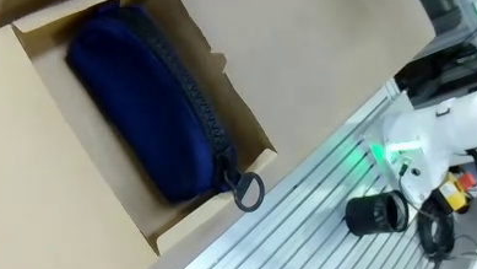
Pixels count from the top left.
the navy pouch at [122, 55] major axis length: 0.219 meters
